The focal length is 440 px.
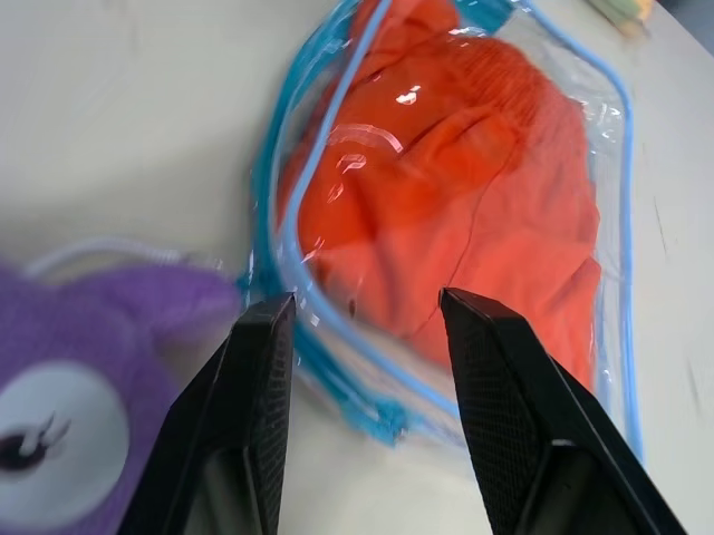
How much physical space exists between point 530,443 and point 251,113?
0.583ft

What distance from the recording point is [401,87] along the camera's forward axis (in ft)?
0.671

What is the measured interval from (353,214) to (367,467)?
9.0 cm

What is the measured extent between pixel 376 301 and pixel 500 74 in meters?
0.151

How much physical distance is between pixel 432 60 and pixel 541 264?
112mm

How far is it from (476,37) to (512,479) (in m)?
0.238

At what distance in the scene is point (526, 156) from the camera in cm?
21.8

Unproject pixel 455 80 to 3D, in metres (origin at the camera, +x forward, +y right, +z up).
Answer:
(0.218, 0.052, 0.090)

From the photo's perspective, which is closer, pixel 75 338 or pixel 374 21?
pixel 75 338

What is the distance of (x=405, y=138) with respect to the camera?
0.627ft

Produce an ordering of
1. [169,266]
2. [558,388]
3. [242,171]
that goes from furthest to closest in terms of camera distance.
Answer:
[242,171]
[169,266]
[558,388]

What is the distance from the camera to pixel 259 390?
2.54 inches

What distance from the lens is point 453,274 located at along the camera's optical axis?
6.70 inches

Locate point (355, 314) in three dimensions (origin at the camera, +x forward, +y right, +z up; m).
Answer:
(0.153, 0.002, -0.018)

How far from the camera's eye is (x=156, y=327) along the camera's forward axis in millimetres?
118

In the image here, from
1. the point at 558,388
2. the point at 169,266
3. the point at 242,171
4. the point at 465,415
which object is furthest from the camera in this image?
the point at 242,171

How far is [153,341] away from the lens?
117 millimetres

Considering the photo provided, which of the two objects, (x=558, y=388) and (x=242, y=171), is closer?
(x=558, y=388)

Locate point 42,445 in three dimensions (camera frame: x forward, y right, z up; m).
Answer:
(0.093, -0.065, -0.039)

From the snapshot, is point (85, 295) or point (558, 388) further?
point (85, 295)

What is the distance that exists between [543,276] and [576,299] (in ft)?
0.086

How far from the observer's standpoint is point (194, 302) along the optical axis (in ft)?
0.410

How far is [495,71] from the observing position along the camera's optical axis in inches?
9.02
